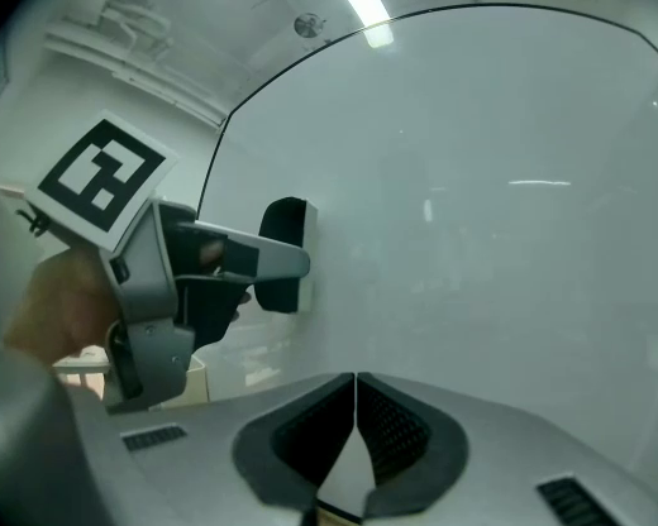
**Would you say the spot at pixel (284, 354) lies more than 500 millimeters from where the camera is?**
no

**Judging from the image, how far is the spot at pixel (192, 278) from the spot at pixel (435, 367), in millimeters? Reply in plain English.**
The 3D distance between the spot at pixel (192, 278) and the spot at pixel (435, 367) comes to 186 millimeters.

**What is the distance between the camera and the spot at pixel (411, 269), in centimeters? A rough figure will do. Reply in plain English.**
Looking through the camera, the spot at pixel (411, 269) is about 15 centimeters away.

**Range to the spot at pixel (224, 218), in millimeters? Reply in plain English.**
The spot at pixel (224, 218) appears at a camera distance of 352 millimeters.

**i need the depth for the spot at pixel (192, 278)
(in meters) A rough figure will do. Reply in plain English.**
The distance from the camera to the spot at pixel (192, 278) is 0.11 meters.

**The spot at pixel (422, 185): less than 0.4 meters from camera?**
yes

